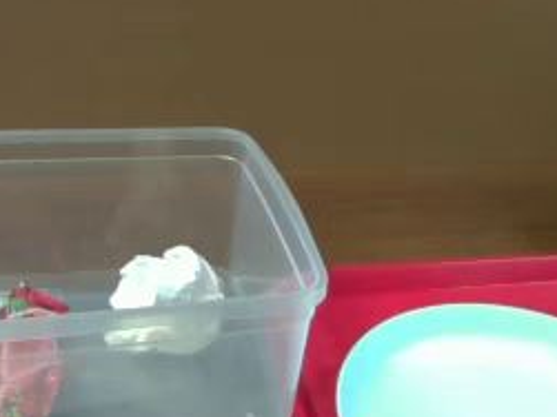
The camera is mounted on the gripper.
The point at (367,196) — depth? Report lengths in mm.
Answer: 602 millimeters
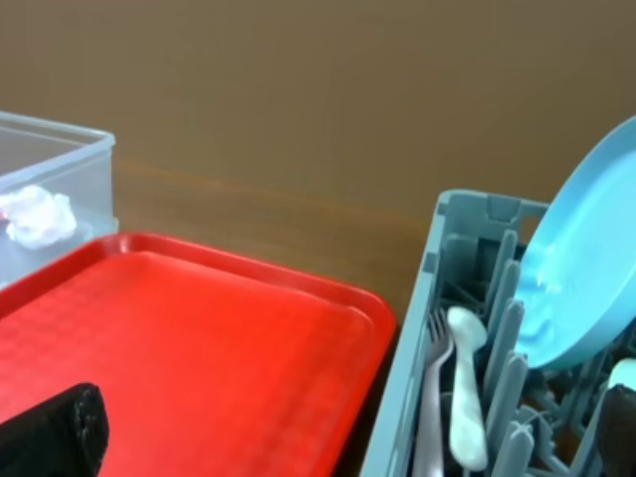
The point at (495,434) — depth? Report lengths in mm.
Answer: 286 millimeters
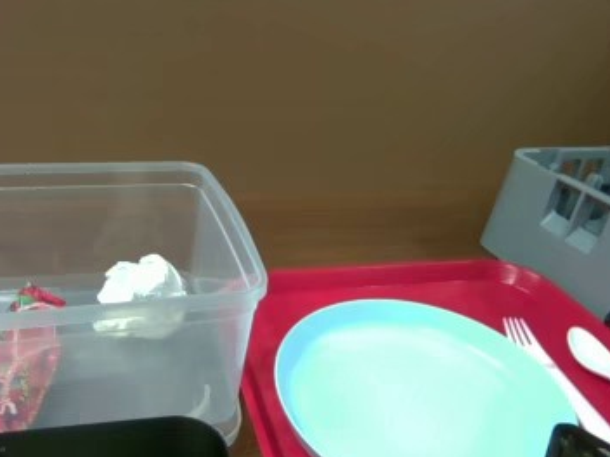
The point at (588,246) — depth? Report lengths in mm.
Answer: 488 millimeters
